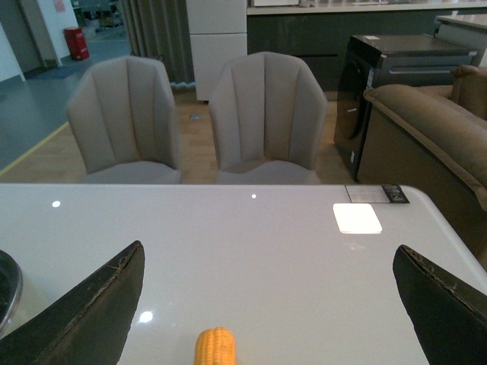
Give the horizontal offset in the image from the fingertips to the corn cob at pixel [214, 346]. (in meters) left: 0.044 m
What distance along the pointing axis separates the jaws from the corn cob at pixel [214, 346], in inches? approximately 5.7 in
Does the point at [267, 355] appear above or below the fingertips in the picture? below
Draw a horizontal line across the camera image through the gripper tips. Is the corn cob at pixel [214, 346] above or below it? below
